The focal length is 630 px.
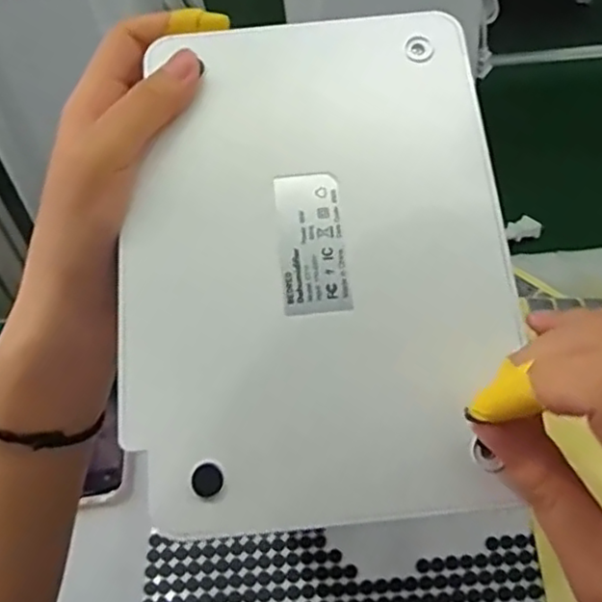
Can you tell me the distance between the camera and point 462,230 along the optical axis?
0.765ft

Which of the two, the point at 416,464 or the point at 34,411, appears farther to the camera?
the point at 34,411

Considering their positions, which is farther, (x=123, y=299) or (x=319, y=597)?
(x=319, y=597)

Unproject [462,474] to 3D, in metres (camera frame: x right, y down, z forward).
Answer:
(0.054, 0.056, 0.217)

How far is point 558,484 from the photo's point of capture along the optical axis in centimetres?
19.6

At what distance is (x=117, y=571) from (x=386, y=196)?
16.29 inches

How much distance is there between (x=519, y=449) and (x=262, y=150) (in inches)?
5.41

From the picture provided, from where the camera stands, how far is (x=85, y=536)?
0.55 meters

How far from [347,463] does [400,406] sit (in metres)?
0.03

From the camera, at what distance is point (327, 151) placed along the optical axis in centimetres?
24.2

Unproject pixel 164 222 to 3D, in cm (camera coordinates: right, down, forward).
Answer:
(-5.1, -3.0, 23.4)

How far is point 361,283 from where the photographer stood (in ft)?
0.76

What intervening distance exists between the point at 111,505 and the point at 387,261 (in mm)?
412

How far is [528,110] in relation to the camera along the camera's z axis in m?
0.80

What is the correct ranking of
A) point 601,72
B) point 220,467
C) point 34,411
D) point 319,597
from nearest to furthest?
point 220,467
point 34,411
point 319,597
point 601,72

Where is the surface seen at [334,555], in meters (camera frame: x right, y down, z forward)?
(0.026, 0.192, 0.511)

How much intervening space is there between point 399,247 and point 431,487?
8.3 cm

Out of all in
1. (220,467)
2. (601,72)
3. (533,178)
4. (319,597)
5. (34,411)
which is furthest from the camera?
(601,72)

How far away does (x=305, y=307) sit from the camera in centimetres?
23.0

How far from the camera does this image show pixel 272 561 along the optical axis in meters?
0.51

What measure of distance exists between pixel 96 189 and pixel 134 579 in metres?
0.39

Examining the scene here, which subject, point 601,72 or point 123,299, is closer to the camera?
point 123,299

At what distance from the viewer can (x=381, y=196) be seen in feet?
0.78
